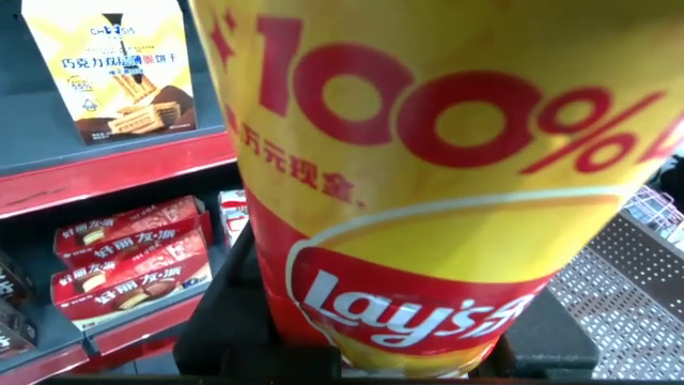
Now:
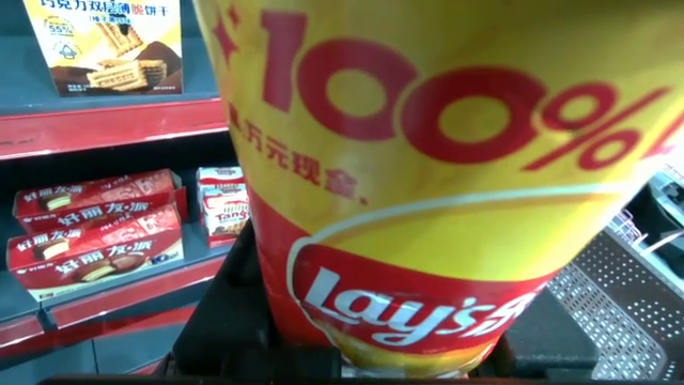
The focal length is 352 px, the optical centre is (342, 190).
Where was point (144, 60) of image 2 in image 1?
[159, 103]
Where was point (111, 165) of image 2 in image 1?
[139, 196]
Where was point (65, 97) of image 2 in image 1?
[91, 146]
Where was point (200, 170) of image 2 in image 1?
[221, 194]
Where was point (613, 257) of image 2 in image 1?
[649, 252]
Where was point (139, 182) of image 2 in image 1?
[165, 210]
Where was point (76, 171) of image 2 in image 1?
[108, 208]
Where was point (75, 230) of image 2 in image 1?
[109, 262]
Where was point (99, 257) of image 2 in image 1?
[134, 286]
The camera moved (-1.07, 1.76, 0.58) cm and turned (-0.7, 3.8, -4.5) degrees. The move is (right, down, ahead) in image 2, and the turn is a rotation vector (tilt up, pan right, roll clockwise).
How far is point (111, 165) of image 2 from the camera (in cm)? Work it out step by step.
In image 1: (139, 196)
Lens distortion: small
Corrected for the turn = (139, 196) rotated by (0.7, -3.8, 4.5) degrees = (107, 174)
Shift in y = 174 - 165 = 9 px, too small to triangulate
Estimated depth ≈ 62.8 cm
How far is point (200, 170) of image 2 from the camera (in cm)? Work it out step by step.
In image 1: (221, 194)
Lens distortion: small
Corrected for the turn = (221, 194) rotated by (0.7, -3.8, 4.5) degrees = (194, 179)
Shift in y = 179 - 170 = 9 px, too small to triangulate
Estimated depth ≈ 64.9 cm
